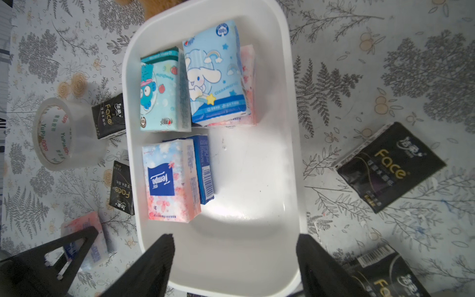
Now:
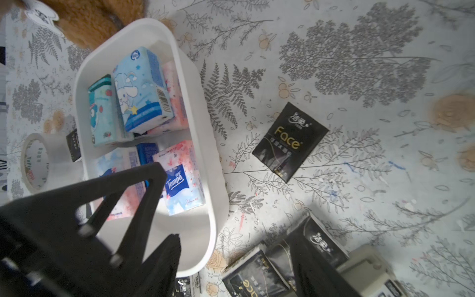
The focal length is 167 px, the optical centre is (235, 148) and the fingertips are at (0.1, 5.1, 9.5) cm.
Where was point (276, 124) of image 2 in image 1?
[377, 145]
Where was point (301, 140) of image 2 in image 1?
[408, 170]
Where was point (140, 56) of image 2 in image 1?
[229, 32]
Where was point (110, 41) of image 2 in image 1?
[189, 4]
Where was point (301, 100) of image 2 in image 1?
[402, 120]
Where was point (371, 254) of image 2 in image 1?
out of view
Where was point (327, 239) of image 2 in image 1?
[417, 283]
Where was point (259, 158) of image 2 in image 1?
[347, 180]
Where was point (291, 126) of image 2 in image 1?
[399, 152]
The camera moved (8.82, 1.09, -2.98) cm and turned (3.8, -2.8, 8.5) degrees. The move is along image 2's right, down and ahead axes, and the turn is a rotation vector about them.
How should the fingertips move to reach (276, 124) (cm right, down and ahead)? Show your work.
Same point in image 1: (377, 145)
Lens distortion: small
With the camera's turn undone = (377, 145) rotated by (-3.8, 2.8, -8.5) degrees = (390, 134)
Disparity in x = 390 - 276 = 114 px
Pixels from centre = 390 - 235 = 155 px
Depth = (focal length * move right - pixels from centre * move ahead) / disparity = (167 * 8.82 - 155 * (-2.98)) / 114 = (1472.94 - (-461.9)) / 114 = 1934.84 / 114 = 17.0 cm
Right of the camera = (x - centre x) * depth / focal length = (276 - 235) * 17.0 / 167 = 4.2 cm
Down from the camera = (y - centre y) * depth / focal length = (124 - 148) * 17.0 / 167 = -2.4 cm
Offset = (right, down, depth) - fingertips = (4.2, -2.4, 17.0) - (0.1, 5.1, 9.5) = (4.1, -7.5, 7.5) cm
Between the fingers? no
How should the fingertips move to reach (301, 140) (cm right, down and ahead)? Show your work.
Same point in image 1: (408, 170)
Lens distortion: small
With the camera's turn undone = (408, 170) rotated by (-3.8, 2.8, -8.5) degrees = (429, 155)
Disparity in x = 429 - 301 = 128 px
Pixels from centre = 429 - 235 = 194 px
Depth = (focal length * move right - pixels from centre * move ahead) / disparity = (167 * 8.82 - 194 * (-2.98)) / 128 = (1472.94 - (-578.12)) / 128 = 2051.06 / 128 = 16.0 cm
Right of the camera = (x - centre x) * depth / focal length = (301 - 235) * 16.0 / 167 = 6.3 cm
Down from the camera = (y - centre y) * depth / focal length = (140 - 148) * 16.0 / 167 = -0.8 cm
Offset = (right, down, depth) - fingertips = (6.3, -0.8, 16.0) - (0.1, 5.1, 9.5) = (6.2, -5.9, 6.5) cm
Between the fingers? no
